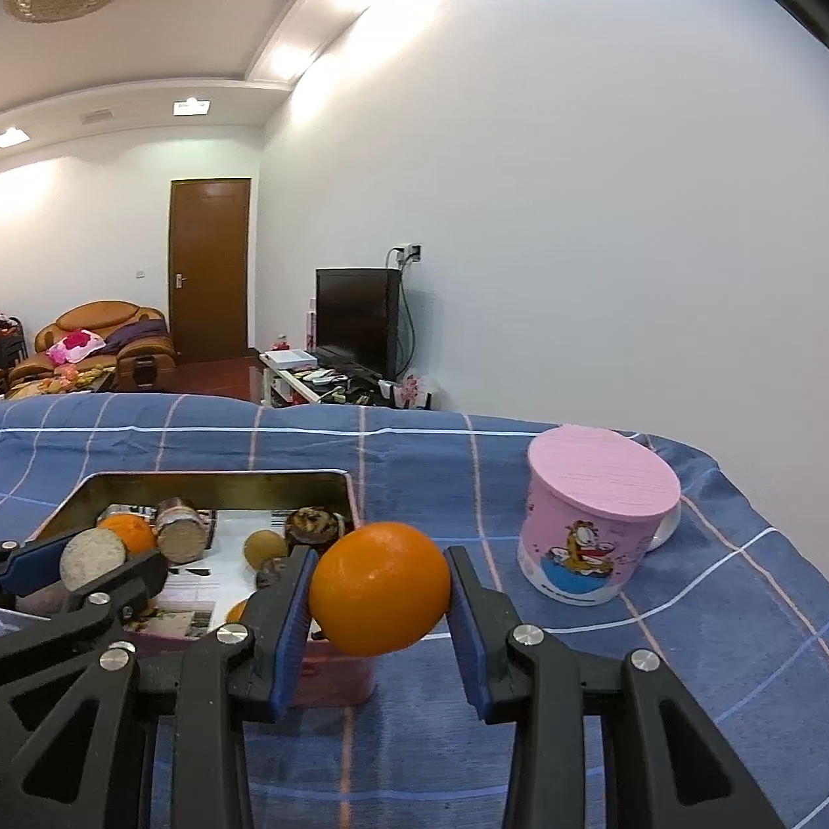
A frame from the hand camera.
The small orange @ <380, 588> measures 3.7 centimeters across.
